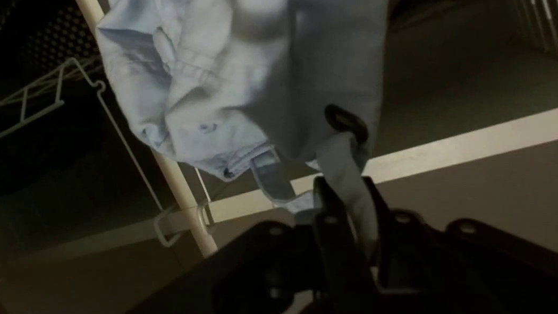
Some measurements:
Operator: If I'm looking through this camera, how far away is the spot at [269, 214]? A rough figure will do.
Robot: 13 inches
Operator: Please report the distance between the lens and the spot at [549, 270]. A rough figure will do.
Robot: 4 inches
Operator: What's the extra depth of the spot at [444, 64] beyond the spot at [422, 143]? A rough figure will do.
Robot: 7 inches
Operator: How far does the camera sit from the spot at [431, 73]? A rough figure will do.
Robot: 17 inches
Operator: What's the camera depth reading for the spot at [164, 221]? A rough figure will do.
Robot: 13 inches
Operator: How far away does the spot at [215, 269] sit from the point where this was shot? A rough figure will do.
Robot: 4 inches
Operator: What's the straight distance from the spot at [269, 214] over to the spot at [164, 221]? A rough figure will do.
Robot: 4 inches
Operator: How much distance lies between the spot at [444, 64] and the spot at [215, 269], point to point? A rough figure will do.
Robot: 16 inches
